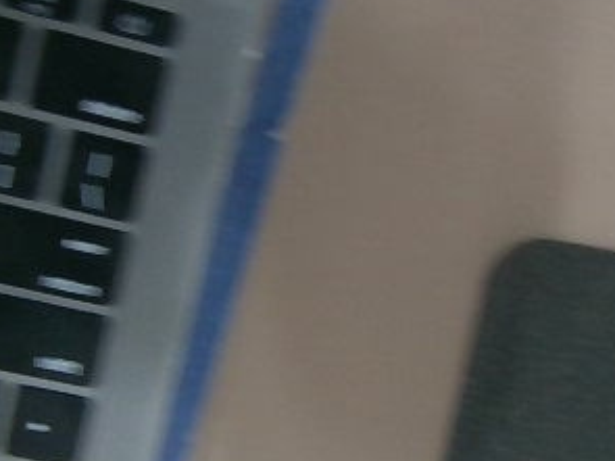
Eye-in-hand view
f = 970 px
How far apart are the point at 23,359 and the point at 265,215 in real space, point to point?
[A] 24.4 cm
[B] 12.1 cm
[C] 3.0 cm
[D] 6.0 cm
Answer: [D]
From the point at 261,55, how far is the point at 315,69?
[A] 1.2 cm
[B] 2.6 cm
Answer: [A]
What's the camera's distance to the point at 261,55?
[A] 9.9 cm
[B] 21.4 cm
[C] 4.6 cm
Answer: [B]
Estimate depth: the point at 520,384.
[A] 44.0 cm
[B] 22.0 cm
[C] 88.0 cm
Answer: [B]
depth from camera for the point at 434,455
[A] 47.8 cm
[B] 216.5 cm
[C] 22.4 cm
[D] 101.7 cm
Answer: [C]
